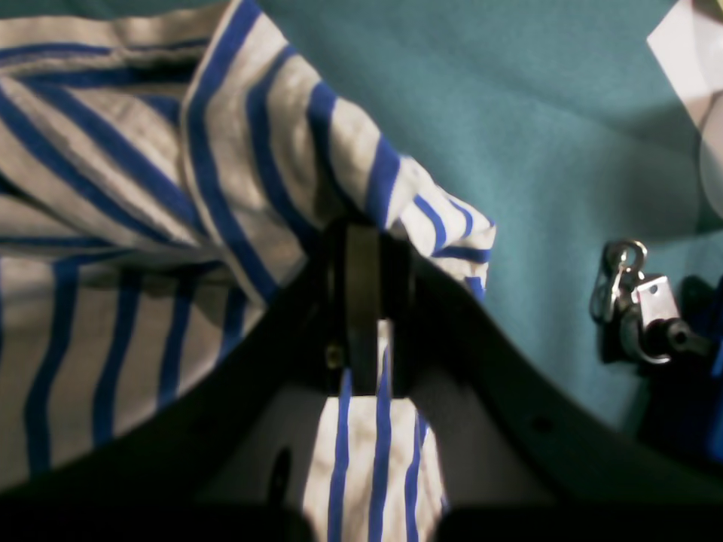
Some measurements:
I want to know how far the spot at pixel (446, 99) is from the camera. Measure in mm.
163
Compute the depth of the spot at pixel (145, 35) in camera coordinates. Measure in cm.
12.1
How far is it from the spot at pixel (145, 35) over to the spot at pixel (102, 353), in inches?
3.8
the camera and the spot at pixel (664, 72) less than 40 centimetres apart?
Yes
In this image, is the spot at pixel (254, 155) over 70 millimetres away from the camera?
Yes
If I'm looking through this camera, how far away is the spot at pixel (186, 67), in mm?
118
